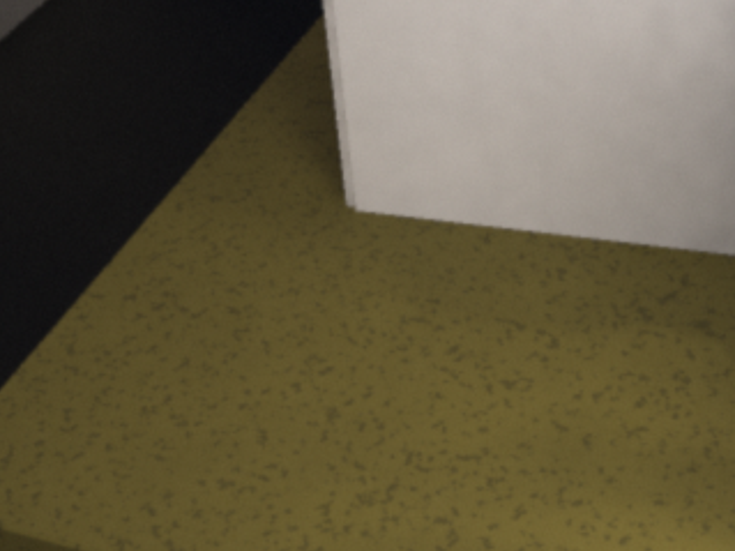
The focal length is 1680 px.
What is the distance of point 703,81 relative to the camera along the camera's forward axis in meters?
0.82

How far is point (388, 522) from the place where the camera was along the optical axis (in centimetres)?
75.3

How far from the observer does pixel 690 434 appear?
0.78 m

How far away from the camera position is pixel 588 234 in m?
0.90

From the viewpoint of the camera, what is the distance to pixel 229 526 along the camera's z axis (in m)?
0.76

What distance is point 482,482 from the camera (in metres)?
0.77

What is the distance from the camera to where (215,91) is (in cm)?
246.9
